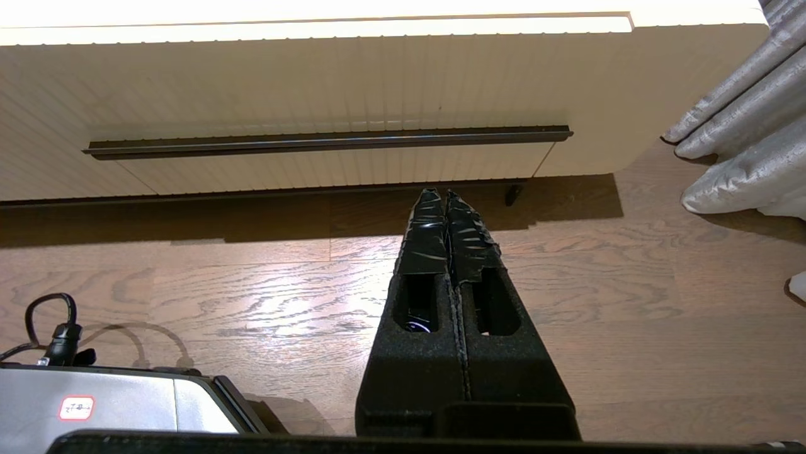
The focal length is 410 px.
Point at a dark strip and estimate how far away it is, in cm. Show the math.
Location: (524, 134)
Opposite edges: (83, 151), (571, 131)
Size in the image = √((571 - 83)² + (151 - 131)²) = 488 px
Physical size ≈ 59.1 cm
Depth = focal length × physical size / size in the image = 410 × 59.1 / 488 = 49.7 cm
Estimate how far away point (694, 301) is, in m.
0.727
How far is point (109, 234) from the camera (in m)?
0.751
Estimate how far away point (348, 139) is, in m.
0.500
